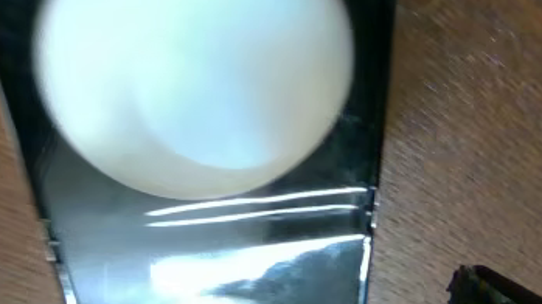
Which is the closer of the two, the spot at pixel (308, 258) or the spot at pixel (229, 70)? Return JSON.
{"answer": "spot at pixel (229, 70)"}

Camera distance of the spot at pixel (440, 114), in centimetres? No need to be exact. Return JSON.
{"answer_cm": 11}

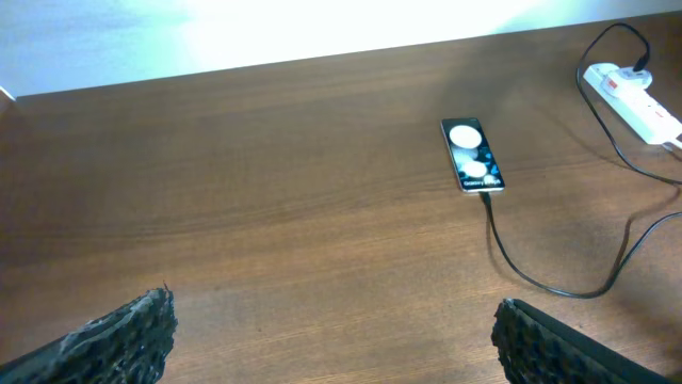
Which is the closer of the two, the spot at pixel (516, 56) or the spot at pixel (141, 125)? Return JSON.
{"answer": "spot at pixel (141, 125)"}

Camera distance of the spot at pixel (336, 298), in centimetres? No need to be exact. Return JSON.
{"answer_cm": 46}

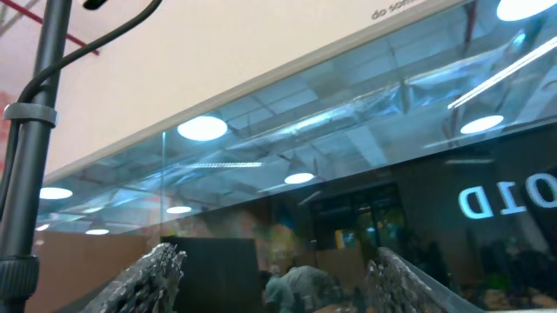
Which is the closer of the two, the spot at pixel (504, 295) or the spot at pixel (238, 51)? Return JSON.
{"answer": "spot at pixel (504, 295)"}

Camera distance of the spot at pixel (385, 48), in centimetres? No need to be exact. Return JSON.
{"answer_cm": 127}

